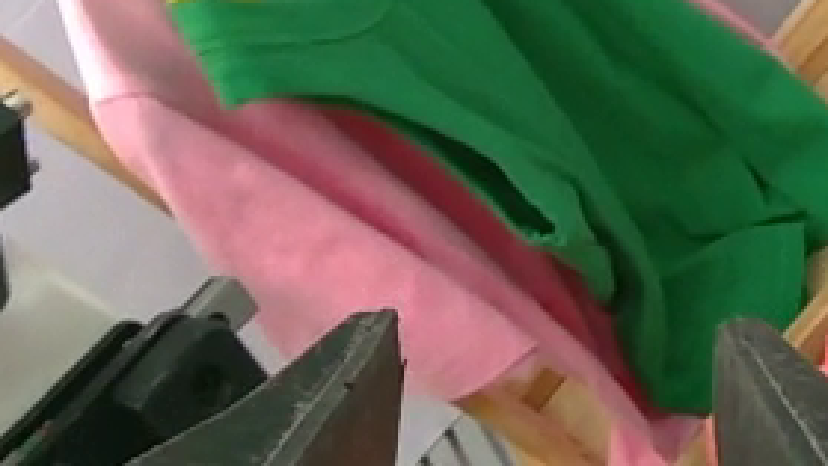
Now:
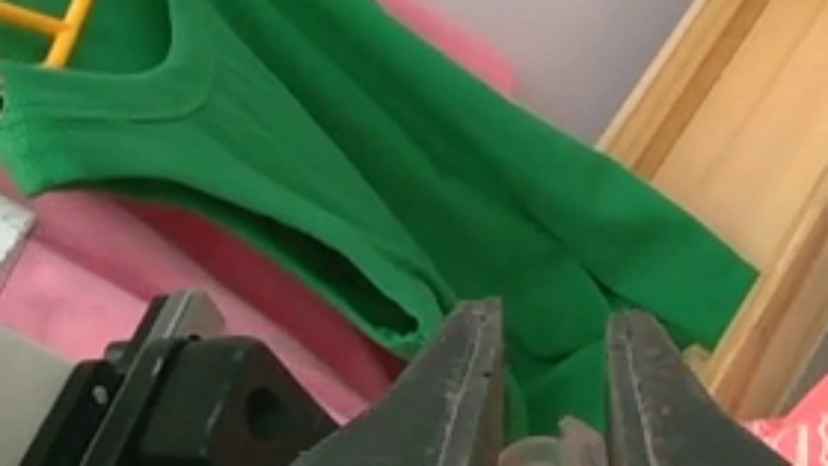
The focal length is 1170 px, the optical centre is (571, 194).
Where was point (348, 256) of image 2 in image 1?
[498, 165]
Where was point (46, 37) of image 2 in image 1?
out of view
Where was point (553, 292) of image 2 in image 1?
[709, 178]
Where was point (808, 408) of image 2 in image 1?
out of view
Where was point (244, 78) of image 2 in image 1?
out of view
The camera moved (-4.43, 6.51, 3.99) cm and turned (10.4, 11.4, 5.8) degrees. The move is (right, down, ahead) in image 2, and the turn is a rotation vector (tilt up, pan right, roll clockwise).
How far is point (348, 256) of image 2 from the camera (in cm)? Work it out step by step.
Match in image 1: (498, 165)
Lens distortion: small
Without the rotation = (498, 165) rotated by (-10.4, -11.4, -5.8) degrees = (264, 402)
Shift in y = 402 − 256 = 146 px
Pixels from centre = 402 − 194 = 208 px
Depth = (focal length × move down − pixels from centre × move ahead) ÷ shift = (1170 × 6.51 − 208 × 3.99) ÷ 146 = (7616.7 − 829.92) ÷ 146 = 6786.78 ÷ 146 = 46.5 cm
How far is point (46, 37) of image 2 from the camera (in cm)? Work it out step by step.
Match in image 1: out of view, so can't triangulate
Depth ≈ 43.3 cm
